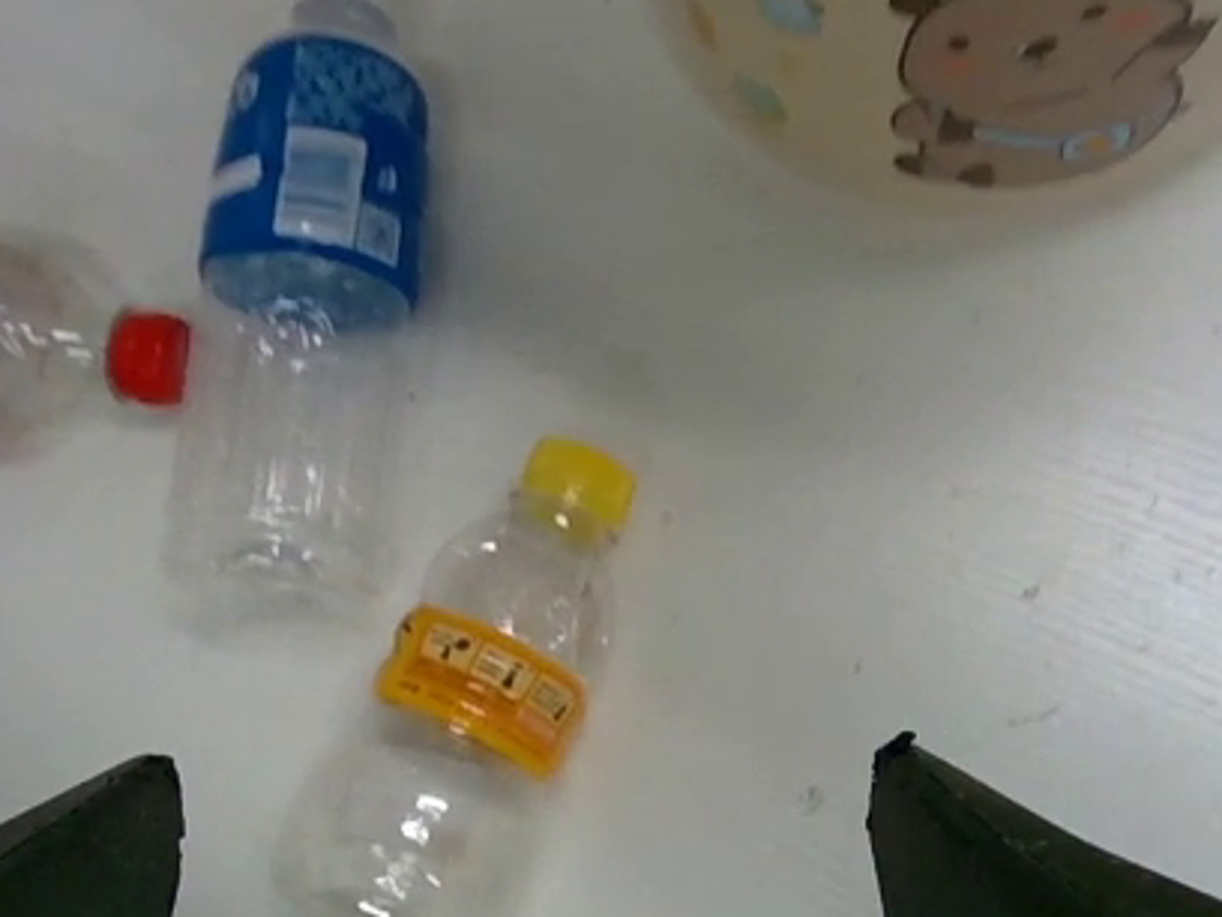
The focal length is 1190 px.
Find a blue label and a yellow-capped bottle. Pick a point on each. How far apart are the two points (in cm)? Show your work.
Blue label: pixel (324, 142), depth ≈ 33.0 cm
Yellow-capped bottle: pixel (402, 861), depth ≈ 35.1 cm
Difference in the image plane ≈ 20.6 cm
Depth difference = 35.1 − 33.0 = 2.1 cm
Total distance = √(difference in the image plane² + depth difference²) = √(20.6² + 2.1²) = 20.7 cm
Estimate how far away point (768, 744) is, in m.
0.332
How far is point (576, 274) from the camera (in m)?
0.370
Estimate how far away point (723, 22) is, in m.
0.286
